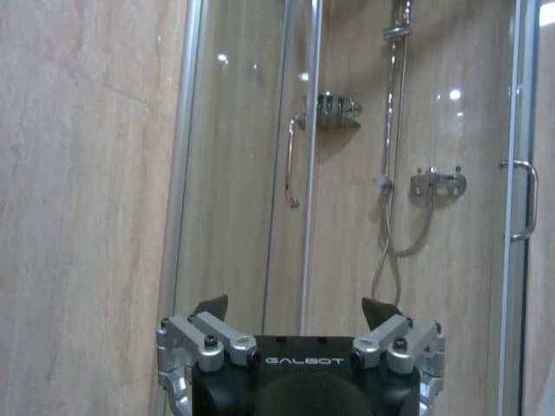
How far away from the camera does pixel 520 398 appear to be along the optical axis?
673mm

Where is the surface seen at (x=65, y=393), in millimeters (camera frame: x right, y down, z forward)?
(-515, 324, 669)

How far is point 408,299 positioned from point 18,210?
128.0cm

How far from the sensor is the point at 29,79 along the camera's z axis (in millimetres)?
597

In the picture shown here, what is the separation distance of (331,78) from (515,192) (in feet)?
3.33

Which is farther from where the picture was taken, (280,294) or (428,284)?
(428,284)

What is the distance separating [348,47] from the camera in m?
1.49

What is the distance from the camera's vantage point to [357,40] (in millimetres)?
1458

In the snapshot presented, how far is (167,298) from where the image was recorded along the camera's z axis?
0.81 metres

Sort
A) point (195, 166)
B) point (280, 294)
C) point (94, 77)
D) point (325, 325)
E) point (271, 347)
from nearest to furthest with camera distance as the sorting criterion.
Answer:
point (271, 347) < point (280, 294) < point (94, 77) < point (195, 166) < point (325, 325)

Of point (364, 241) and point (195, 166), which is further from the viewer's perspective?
point (364, 241)

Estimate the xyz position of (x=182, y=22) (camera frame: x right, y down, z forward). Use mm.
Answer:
(-305, -434, 862)

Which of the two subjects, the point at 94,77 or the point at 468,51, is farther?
the point at 468,51

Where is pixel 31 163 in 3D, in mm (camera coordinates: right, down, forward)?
(-537, -77, 603)

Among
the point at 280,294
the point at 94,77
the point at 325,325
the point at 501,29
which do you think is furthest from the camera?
the point at 325,325

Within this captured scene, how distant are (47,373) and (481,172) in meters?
1.43

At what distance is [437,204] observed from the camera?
117.2 cm

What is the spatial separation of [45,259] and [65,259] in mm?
36

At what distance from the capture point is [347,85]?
4.842 feet

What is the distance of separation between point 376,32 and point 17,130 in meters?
1.41

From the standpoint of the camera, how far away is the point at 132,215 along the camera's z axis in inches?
30.24

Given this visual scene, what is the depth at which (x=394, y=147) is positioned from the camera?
4.239 ft

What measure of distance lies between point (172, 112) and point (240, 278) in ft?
1.47
